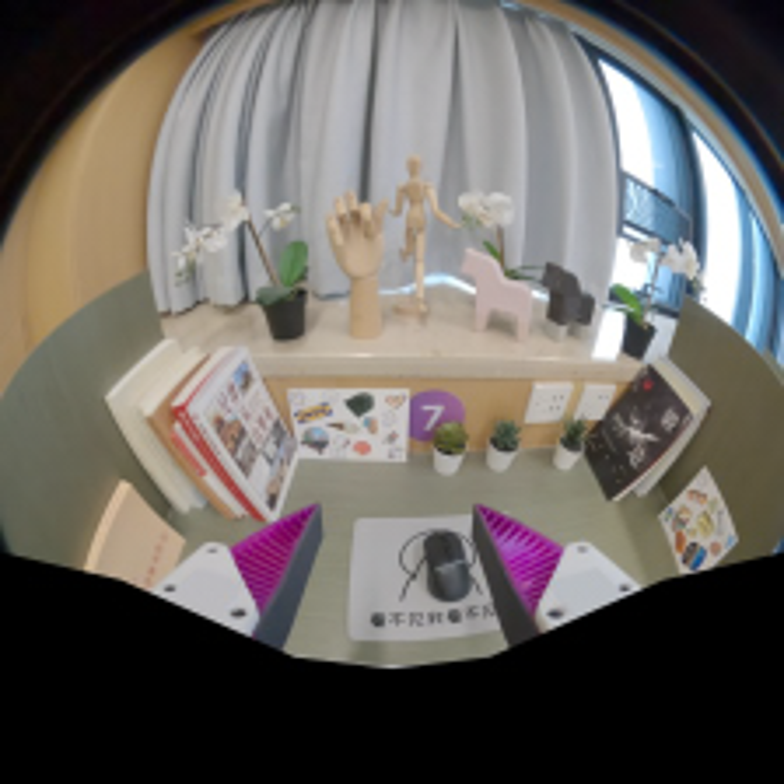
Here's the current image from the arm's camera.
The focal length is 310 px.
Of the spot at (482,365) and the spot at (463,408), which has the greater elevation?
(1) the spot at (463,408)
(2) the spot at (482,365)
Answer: 2
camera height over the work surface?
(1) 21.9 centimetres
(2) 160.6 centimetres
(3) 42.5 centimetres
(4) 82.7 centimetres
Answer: 3
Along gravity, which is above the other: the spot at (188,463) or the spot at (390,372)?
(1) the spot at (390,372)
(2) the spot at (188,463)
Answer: 1
